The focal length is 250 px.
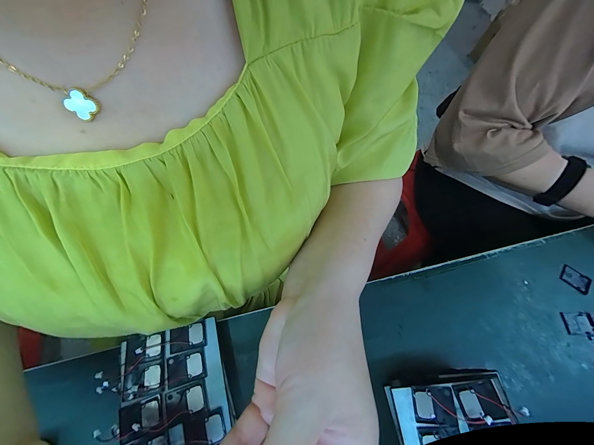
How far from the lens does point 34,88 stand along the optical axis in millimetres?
116

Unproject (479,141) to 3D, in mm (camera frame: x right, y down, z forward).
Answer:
(280, -124, 384)

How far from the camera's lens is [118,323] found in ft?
0.504

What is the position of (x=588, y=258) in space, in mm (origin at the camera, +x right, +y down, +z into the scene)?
(375, 46, 322)

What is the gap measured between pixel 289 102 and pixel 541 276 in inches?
14.80

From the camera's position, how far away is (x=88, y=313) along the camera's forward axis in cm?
14.5

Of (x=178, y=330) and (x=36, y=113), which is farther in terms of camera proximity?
(x=178, y=330)

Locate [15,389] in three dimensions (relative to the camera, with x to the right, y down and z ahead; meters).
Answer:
(-0.182, 0.109, 0.162)

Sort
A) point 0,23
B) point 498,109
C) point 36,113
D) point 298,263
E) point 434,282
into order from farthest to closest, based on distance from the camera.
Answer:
point 498,109 > point 434,282 > point 298,263 > point 36,113 > point 0,23

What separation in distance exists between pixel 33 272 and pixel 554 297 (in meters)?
0.473

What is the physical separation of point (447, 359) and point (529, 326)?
4.32 inches

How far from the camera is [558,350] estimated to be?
0.268 meters

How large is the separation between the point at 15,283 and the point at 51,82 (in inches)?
4.15

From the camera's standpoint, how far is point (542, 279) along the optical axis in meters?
0.308

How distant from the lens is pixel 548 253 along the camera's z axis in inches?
12.65

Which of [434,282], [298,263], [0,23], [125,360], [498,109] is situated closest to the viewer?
[0,23]

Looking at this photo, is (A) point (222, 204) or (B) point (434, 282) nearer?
(A) point (222, 204)

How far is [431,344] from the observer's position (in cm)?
26.4

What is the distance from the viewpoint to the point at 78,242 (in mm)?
130

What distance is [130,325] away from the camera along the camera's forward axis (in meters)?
0.156

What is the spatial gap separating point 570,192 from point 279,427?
1.635 ft

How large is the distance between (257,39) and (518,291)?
372 mm

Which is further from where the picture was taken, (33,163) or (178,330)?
(178,330)
